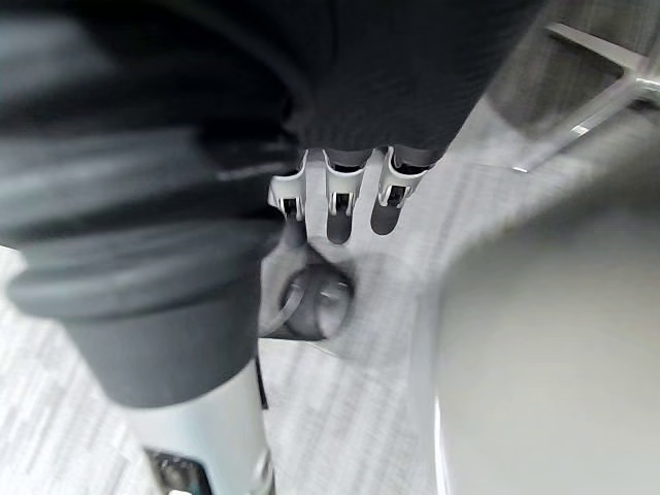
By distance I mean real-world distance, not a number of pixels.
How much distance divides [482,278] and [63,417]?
1292 millimetres

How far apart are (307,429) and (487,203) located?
57.6 centimetres

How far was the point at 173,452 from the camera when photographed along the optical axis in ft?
0.205

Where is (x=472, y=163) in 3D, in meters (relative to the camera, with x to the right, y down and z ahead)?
(0.307, -0.197, 0.629)

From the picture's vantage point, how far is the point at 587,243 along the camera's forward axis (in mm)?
121

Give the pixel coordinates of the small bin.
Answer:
(308, 298)

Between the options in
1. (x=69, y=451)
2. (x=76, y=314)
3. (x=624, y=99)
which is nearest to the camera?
(x=76, y=314)

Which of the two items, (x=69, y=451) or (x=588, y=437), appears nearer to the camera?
(x=588, y=437)

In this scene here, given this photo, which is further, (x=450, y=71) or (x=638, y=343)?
(x=638, y=343)

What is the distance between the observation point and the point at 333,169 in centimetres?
13.1

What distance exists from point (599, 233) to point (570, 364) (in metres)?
0.051

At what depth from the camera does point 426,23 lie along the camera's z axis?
49mm

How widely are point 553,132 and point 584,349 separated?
594mm

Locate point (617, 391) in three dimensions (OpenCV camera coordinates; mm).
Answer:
(100, 44, 103)

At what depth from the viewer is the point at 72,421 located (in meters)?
0.942

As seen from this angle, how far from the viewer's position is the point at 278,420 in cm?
67.5

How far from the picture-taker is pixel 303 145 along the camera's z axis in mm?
73

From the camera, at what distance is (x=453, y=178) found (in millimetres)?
639
